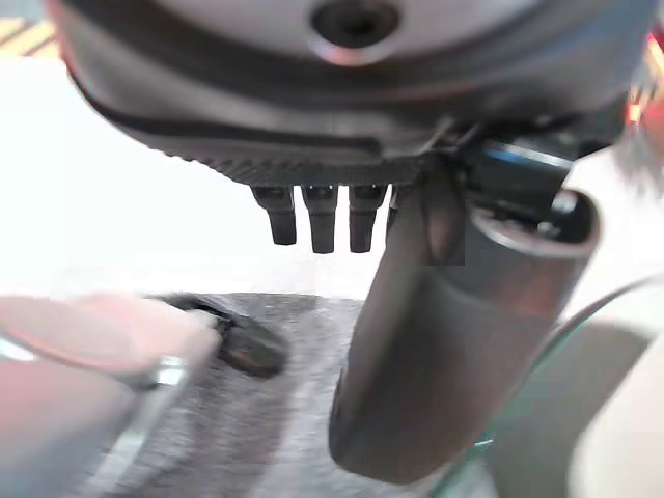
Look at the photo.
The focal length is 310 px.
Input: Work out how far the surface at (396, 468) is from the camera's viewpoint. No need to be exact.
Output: Approximately 9 cm.
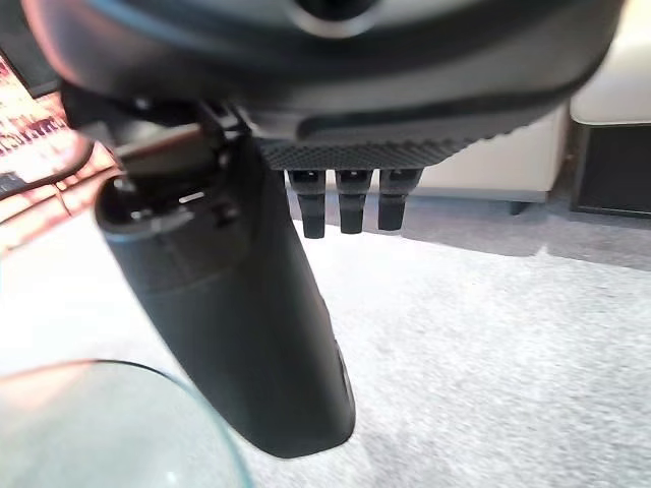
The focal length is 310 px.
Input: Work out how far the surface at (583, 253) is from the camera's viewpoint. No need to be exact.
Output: Approximately 58 cm.
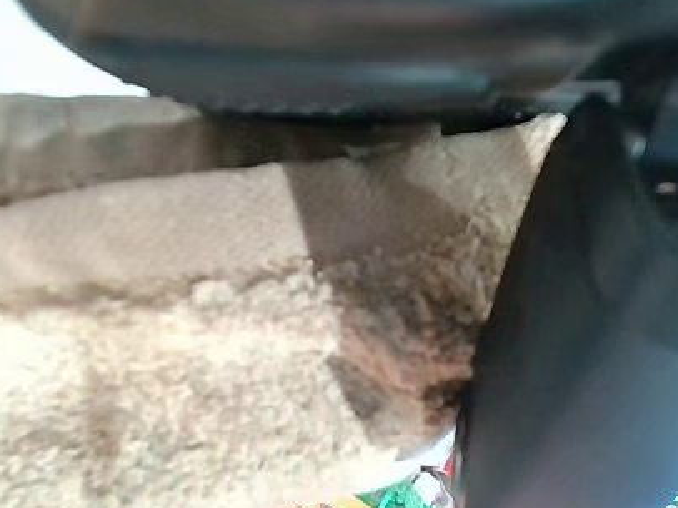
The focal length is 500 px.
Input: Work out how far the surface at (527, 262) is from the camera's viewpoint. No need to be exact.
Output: Approximately 6 cm.
